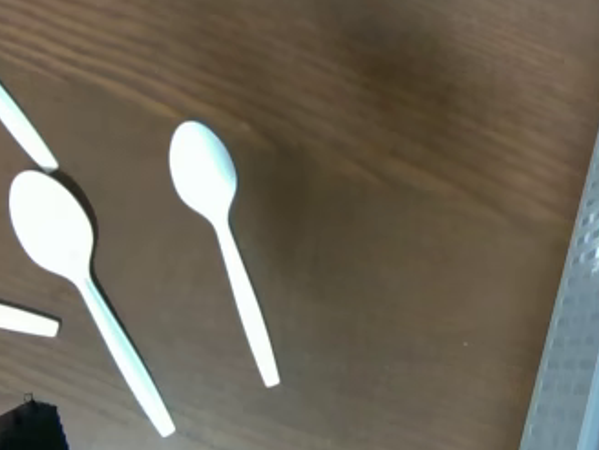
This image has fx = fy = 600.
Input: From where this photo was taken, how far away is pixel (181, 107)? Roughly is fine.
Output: 38 centimetres
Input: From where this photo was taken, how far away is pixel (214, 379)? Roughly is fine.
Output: 35 centimetres
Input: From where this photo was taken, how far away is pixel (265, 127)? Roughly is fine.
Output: 38 centimetres
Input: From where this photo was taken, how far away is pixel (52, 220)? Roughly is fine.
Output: 35 centimetres
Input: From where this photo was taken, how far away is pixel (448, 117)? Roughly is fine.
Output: 39 centimetres
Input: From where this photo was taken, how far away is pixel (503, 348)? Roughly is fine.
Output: 36 centimetres
